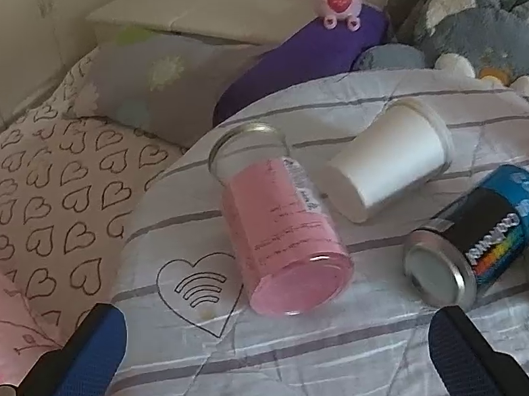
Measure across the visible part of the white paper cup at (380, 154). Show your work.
Actual span ≈ 5.8 cm
Edges: (362, 131), (410, 190)
Apparent span = √((410 - 362)² + (190 - 131)²) = 76 px
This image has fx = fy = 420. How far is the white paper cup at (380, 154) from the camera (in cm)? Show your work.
Distance from the camera = focal length · actual span / apparent span = 420 · 5.8 / 76 = 32.1 cm
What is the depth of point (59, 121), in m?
1.19
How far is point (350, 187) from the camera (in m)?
0.29
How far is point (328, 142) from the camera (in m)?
0.39
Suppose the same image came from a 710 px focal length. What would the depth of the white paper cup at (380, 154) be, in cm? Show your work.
Distance from the camera = focal length · actual span / apparent span = 710 · 5.8 / 76 = 54.2 cm
